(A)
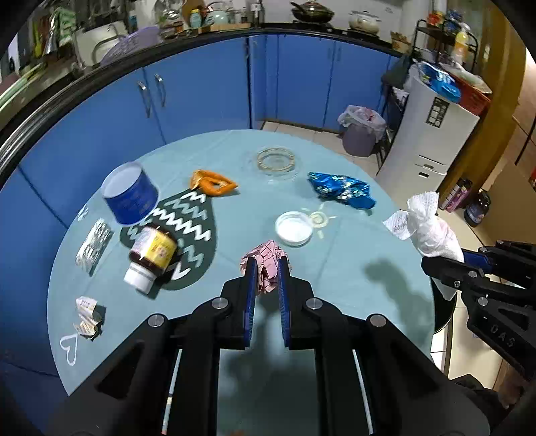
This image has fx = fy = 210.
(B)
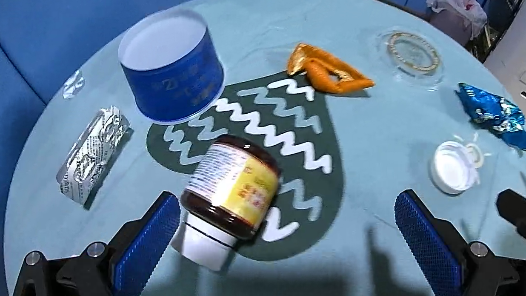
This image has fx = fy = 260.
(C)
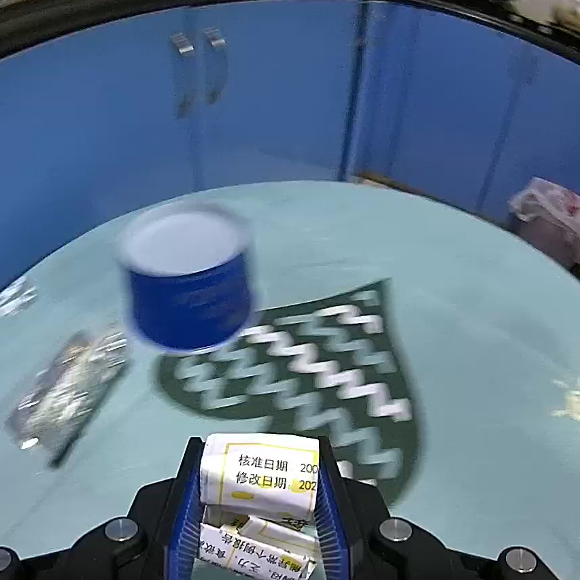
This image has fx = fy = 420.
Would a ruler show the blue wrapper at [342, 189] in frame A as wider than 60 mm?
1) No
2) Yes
1
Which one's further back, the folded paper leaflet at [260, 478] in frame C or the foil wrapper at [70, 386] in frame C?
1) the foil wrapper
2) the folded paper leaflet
1
